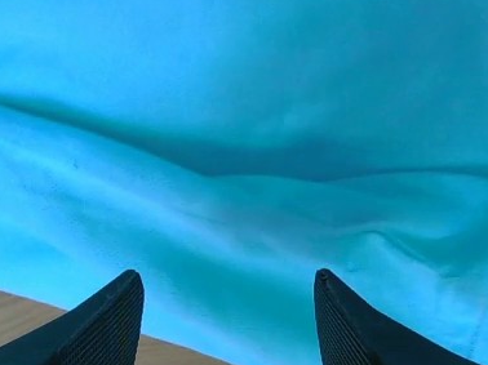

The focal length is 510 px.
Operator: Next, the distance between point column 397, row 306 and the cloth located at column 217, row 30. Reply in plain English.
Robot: As the crow flies, point column 397, row 306 to the cloth located at column 217, row 30 is 12.0 centimeters.
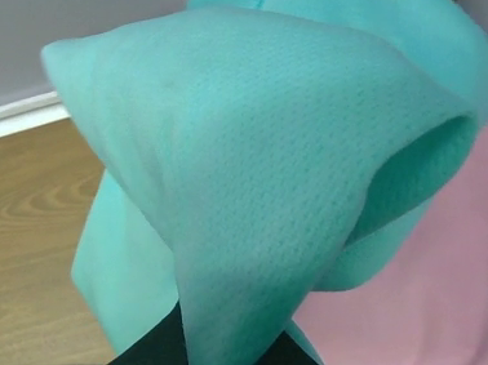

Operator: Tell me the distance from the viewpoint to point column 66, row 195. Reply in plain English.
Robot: The z-distance from the camera to point column 66, row 195 is 39.4 centimeters.
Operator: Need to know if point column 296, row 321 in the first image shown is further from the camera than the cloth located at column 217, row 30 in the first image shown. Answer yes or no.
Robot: Yes.
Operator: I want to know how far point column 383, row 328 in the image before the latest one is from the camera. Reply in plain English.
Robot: From where the picture was taken, point column 383, row 328 in the image before the latest one is about 9.6 centimeters away.
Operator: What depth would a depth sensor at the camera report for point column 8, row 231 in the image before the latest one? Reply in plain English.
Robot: Seen from the camera, point column 8, row 231 in the image before the latest one lies at a depth of 24.6 centimeters.
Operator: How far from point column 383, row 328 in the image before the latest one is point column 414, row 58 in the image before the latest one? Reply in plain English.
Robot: The 3D distance between point column 414, row 58 in the image before the latest one and point column 383, row 328 in the image before the latest one comes to 8.9 centimeters.
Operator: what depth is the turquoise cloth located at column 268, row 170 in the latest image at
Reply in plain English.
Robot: The depth of the turquoise cloth located at column 268, row 170 in the latest image is 8.8 centimeters.
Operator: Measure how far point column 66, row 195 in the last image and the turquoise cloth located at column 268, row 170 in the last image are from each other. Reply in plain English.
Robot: The estimated distance from the turquoise cloth located at column 268, row 170 in the last image to point column 66, row 195 in the last image is 33.8 centimeters.
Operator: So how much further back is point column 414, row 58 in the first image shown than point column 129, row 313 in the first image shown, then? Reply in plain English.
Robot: The range offset of point column 414, row 58 in the first image shown beyond point column 129, row 313 in the first image shown is 2.3 centimeters.
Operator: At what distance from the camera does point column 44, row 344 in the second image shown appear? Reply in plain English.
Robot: From where the picture was taken, point column 44, row 344 in the second image shown is about 38.0 centimeters away.
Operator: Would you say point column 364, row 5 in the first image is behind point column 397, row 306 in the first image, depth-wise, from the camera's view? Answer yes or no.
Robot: No.
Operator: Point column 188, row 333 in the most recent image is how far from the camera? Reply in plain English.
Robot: In camera coordinates, point column 188, row 333 in the most recent image has a depth of 9.0 centimeters.
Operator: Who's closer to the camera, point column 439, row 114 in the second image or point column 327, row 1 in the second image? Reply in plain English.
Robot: Comparing point column 439, row 114 in the second image with point column 327, row 1 in the second image, the nearer to the camera is point column 439, row 114 in the second image.
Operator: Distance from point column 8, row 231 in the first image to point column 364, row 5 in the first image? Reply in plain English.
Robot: The distance of point column 364, row 5 in the first image from point column 8, row 231 in the first image is about 19.4 centimeters.
